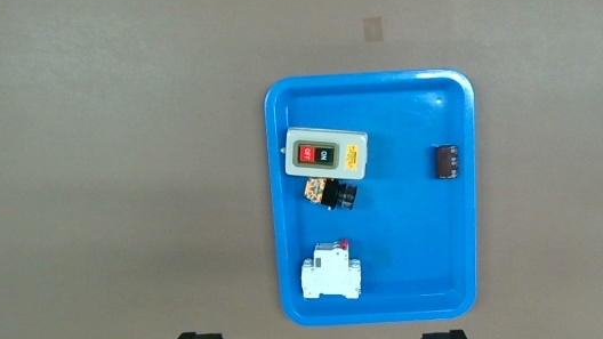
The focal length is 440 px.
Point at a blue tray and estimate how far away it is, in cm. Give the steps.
Location: (409, 228)
Edges: (367, 74), (381, 321)
Size in the image = √((381 − 367)² + (321 − 74)²) = 247 px
Actual size ≈ 33.0 cm
Depth = focal length × actual size ÷ size in the image = 440 × 33.0 ÷ 247 = 58.8 cm
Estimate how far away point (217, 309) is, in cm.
63.3
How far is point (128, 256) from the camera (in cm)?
61.8
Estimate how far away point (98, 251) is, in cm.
61.6
